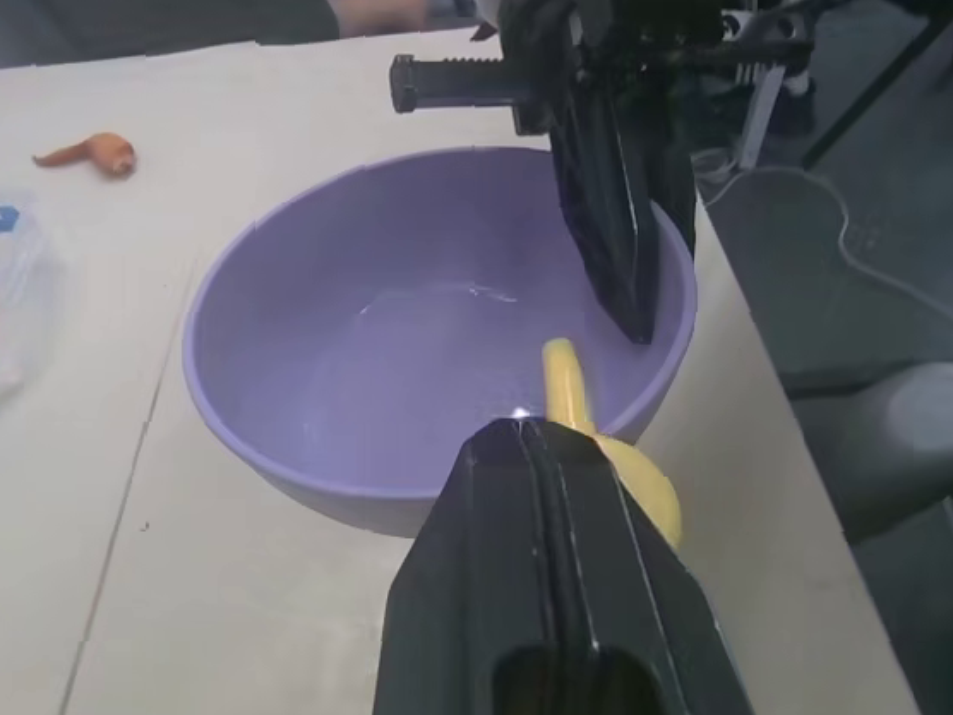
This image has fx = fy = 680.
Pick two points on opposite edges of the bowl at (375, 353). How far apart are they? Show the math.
Physical span ≈ 13.3 cm
Opposite edges: (207, 426), (675, 226)
Span in the image = √((675 - 207)² + (426 - 226)²) = 509 px
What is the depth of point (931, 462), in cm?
43.7
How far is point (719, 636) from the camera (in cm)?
6.2
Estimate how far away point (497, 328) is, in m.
0.227
